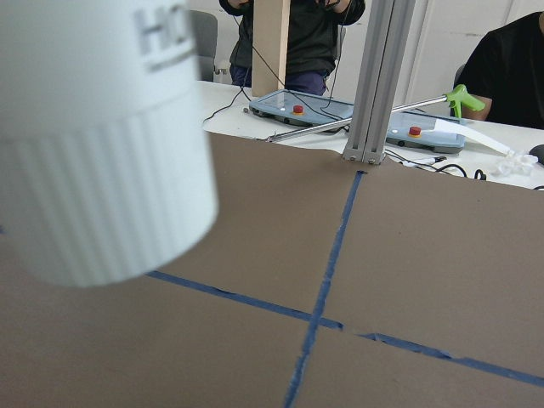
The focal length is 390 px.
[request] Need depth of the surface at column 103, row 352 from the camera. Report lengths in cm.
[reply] About 33.8 cm.
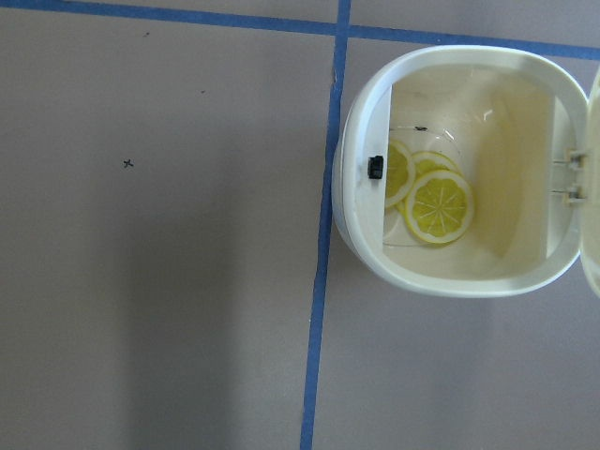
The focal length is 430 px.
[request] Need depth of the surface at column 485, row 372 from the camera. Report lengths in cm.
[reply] About 36.6 cm.
